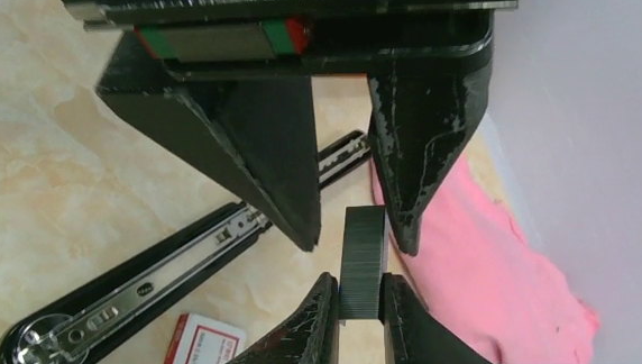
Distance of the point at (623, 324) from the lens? 535 mm
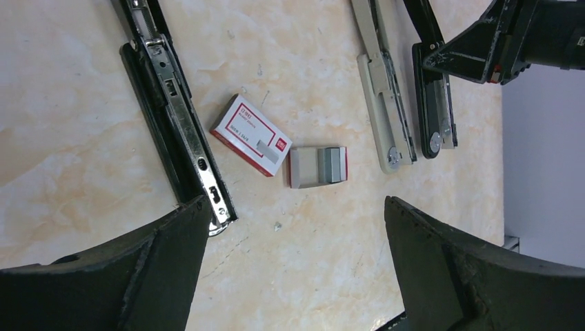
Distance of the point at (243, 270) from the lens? 263 mm
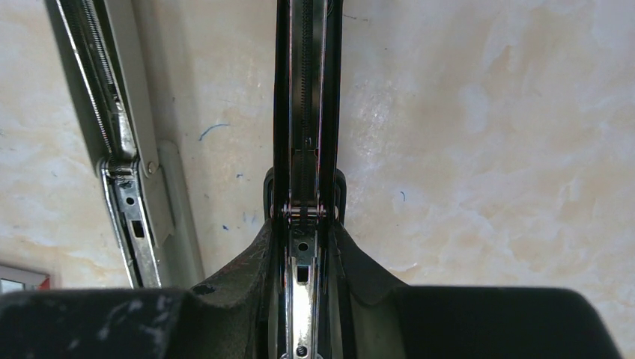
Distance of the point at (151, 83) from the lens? 154 mm
